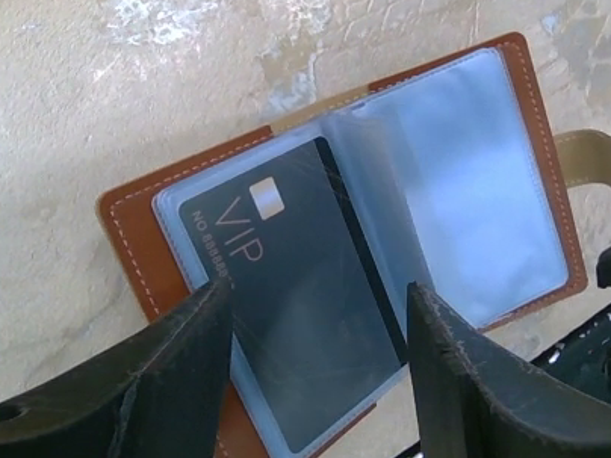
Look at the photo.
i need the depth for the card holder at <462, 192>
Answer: About 20.7 cm
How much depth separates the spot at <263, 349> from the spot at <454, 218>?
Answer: About 3.3 cm
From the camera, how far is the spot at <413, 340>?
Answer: About 12.9 cm
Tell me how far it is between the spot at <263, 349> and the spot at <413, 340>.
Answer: About 5.9 cm
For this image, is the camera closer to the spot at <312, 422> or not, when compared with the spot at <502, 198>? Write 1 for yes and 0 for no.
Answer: 1
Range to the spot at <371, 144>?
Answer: About 18.8 cm
